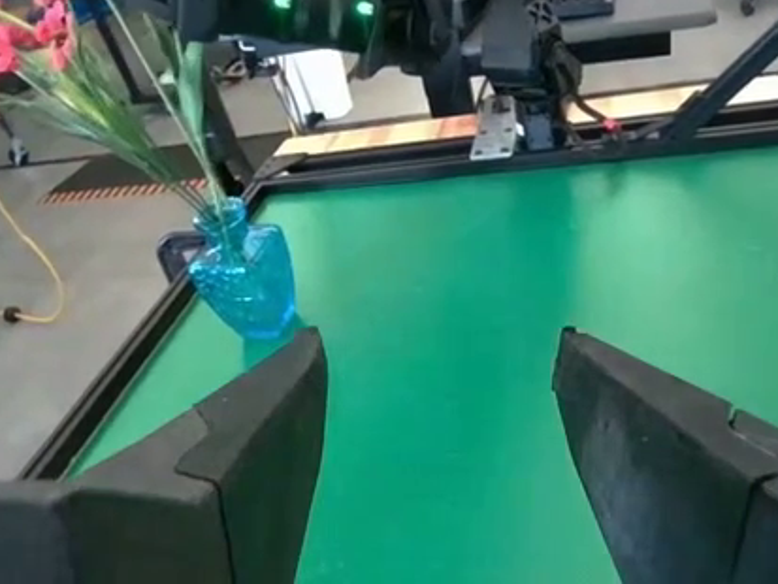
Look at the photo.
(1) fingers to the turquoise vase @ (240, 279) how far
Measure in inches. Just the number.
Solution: 16.8
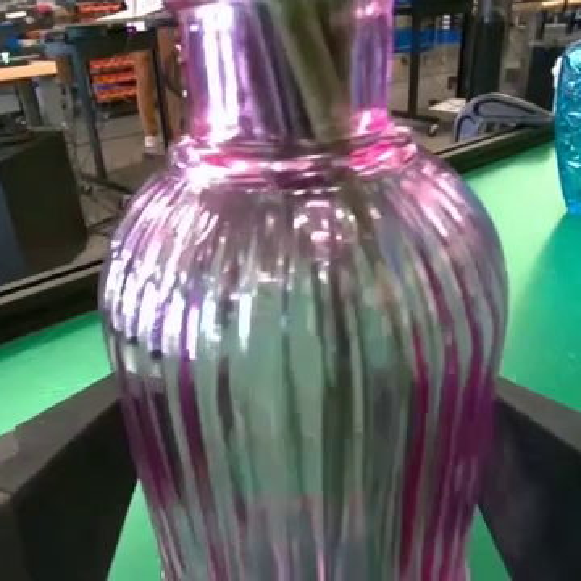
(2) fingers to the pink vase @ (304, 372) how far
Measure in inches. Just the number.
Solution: 1.6
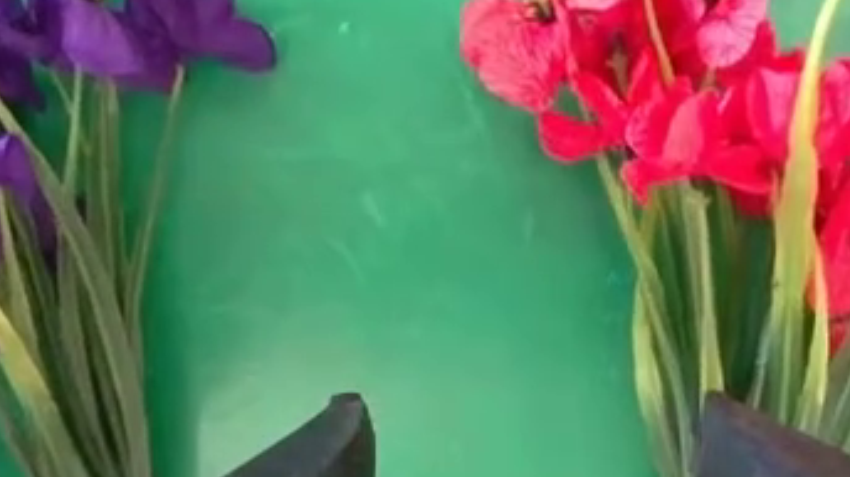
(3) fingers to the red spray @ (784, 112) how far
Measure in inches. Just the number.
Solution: 3.4
